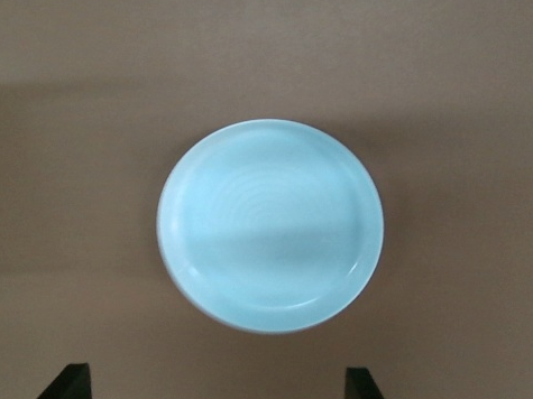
three-part fingertip move to the plate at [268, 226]: Right 3 cm / up 3 cm / forward 20 cm
